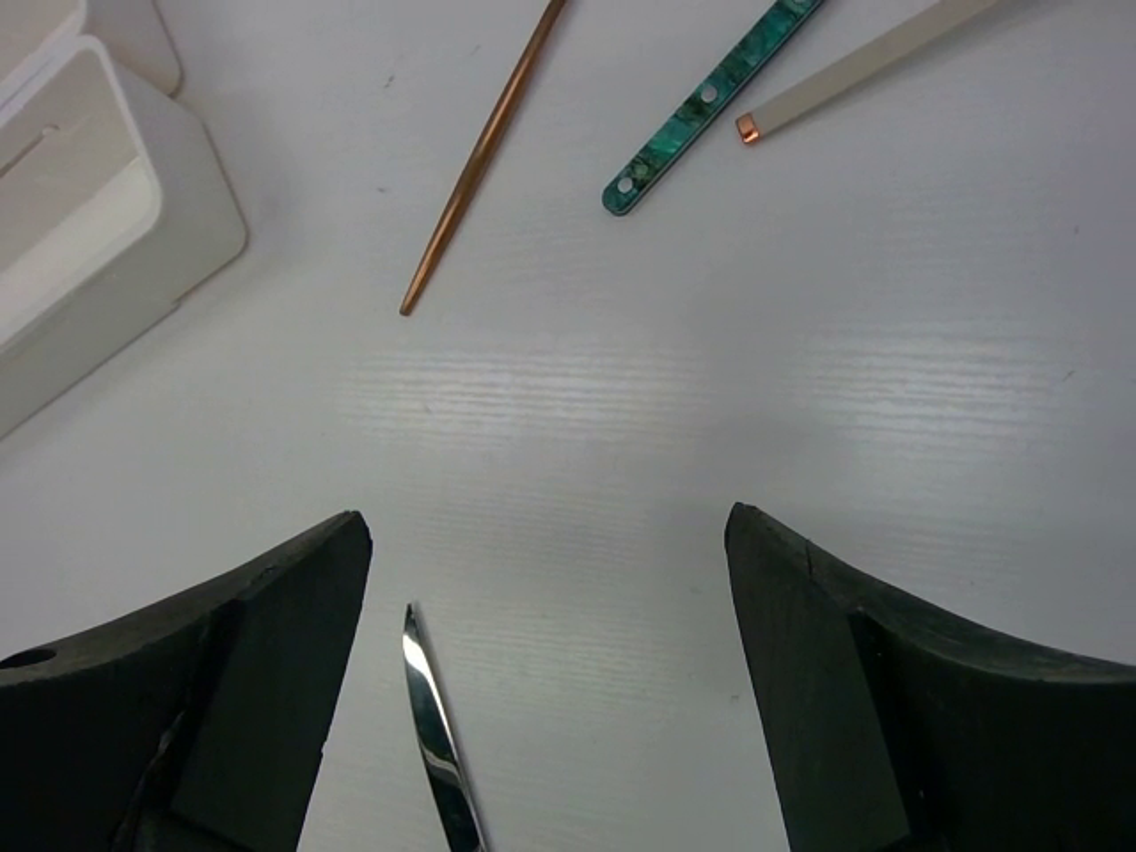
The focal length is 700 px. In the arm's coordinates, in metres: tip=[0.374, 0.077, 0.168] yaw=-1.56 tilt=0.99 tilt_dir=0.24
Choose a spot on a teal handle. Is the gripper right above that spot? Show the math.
Teal handle: pixel (710, 89)
Where the gripper would land: (676, 502)
Gap right in the image ≈ 0.022 m
Gap up in the image ≈ 0.156 m
Image right, in the arm's axes = (cos(yaw), sin(yaw)) = (cos(-1.56), sin(-1.56)) = (0.011, -1.000)
Image up, in the arm's axes = (-sin(yaw), cos(yaw)) = (1.000, 0.011)
Move = gap right × image right + gap up × image up = 0.022 × (0.011, -1.000) + 0.156 × (1.000, 0.011) = (0.156, -0.020) m
New position = tip + move = (0.374, 0.077) + (0.156, -0.020) = (0.530, 0.057) m
Distance to move = √(0.156² + (-0.020)²) = 0.157 m
Lined up (within 0.02 m)? 0.157 ≥ 0.02, so no
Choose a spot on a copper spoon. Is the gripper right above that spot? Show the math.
Copper spoon: pixel (480, 169)
Where the gripper would land: (676, 502)
Gap right in the image ≈ -0.078 m
Gap up in the image ≈ 0.143 m
Image right, in the arm's axes = (cos(yaw), sin(yaw)) = (cos(-1.56), sin(-1.56)) = (0.011, -1.000)
Image up, in the arm's axes = (-sin(yaw), cos(yaw)) = (1.000, 0.011)
Move = gap right × image right + gap up × image up = -0.078 × (0.011, -1.000) + 0.143 × (1.000, 0.011) = (0.142, 0.080) m
New position = tip + move = (0.374, 0.077) + (0.142, 0.080) = (0.516, 0.157) m
Distance to move = √(0.142² + 0.080²) = 0.163 m
Lined up (within 0.02 m)? 0.163 ≥ 0.02, so no
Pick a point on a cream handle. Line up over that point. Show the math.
Cream handle: pixel (870, 63)
Where the gripper would land: (676, 502)
Gap right in the image ≈ 0.078 m
Gap up in the image ≈ 0.156 m
Image right, in the arm's axes = (cos(yaw), sin(yaw)) = (cos(-1.56), sin(-1.56)) = (0.011, -1.000)
Image up, in the arm's axes = (-sin(yaw), cos(yaw)) = (1.000, 0.011)
Move = gap right × image right + gap up × image up = 0.078 × (0.011, -1.000) + 0.156 × (1.000, 0.011) = (0.157, -0.076) m
New position = tip + move = (0.374, 0.077) + (0.157, -0.076) = (0.531, 0.001) m
Distance to move = √(0.157² + (-0.076)²) = 0.174 m
Lined up before the move (within 0.02 m)? 0.174 ≥ 0.02, so no
